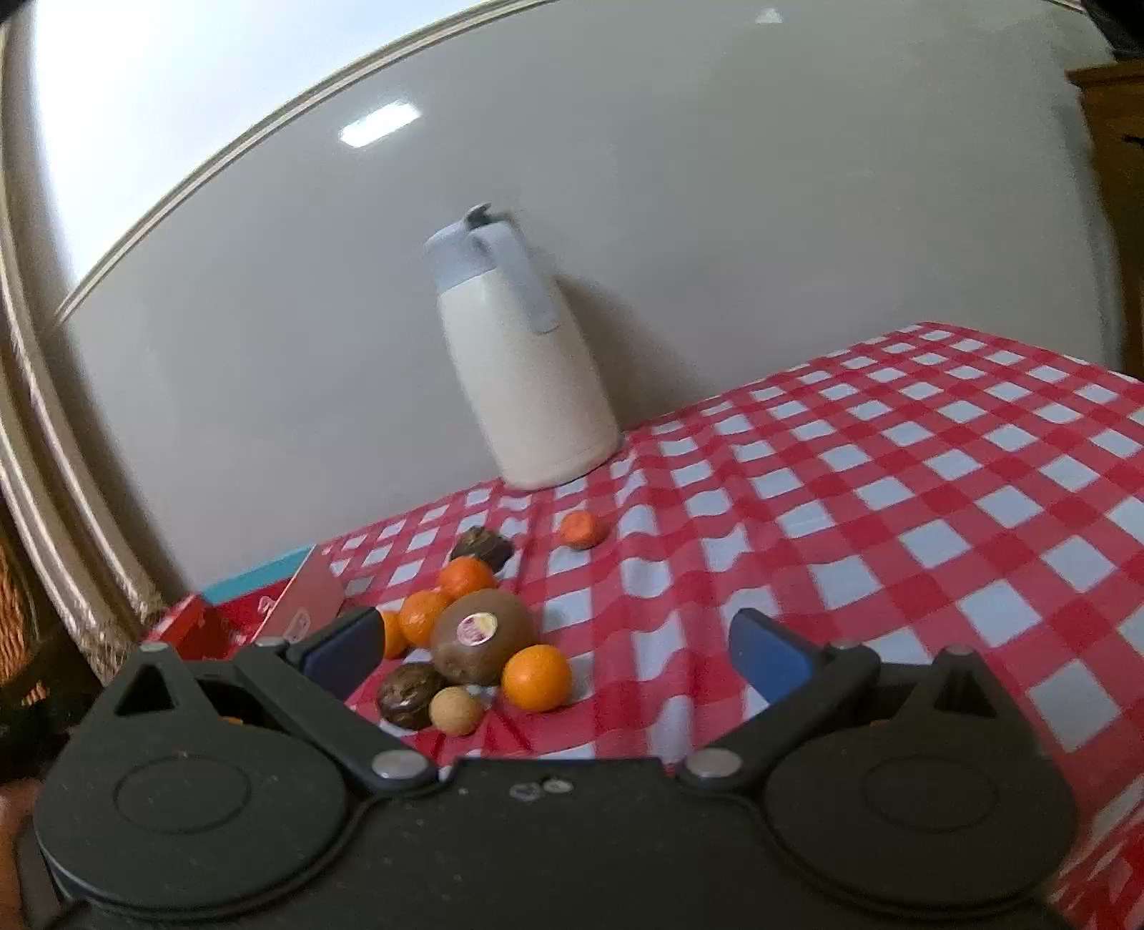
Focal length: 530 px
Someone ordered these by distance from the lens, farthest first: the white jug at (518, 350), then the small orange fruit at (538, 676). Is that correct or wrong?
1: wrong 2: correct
2
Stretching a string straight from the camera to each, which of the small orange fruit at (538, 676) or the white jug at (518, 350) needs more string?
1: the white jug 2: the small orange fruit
1
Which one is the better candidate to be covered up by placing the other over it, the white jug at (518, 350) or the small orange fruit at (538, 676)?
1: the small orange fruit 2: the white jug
1
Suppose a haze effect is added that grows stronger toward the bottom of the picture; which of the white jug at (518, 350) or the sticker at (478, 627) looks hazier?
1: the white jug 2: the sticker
2
